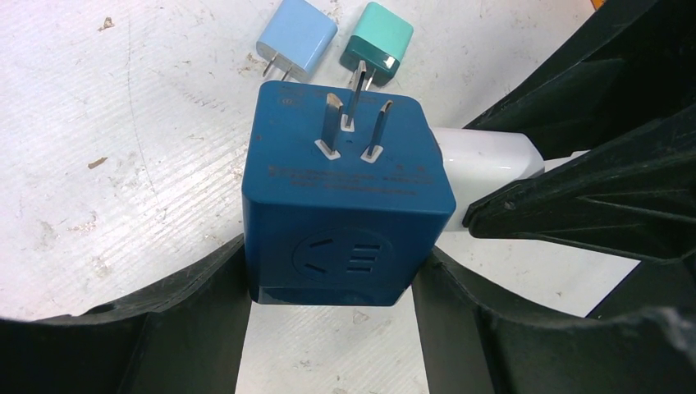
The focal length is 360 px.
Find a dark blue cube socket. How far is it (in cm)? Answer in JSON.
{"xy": [344, 206], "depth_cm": 9.2}
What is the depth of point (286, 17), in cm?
23.8
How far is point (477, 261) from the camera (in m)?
0.307
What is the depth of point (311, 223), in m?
0.095
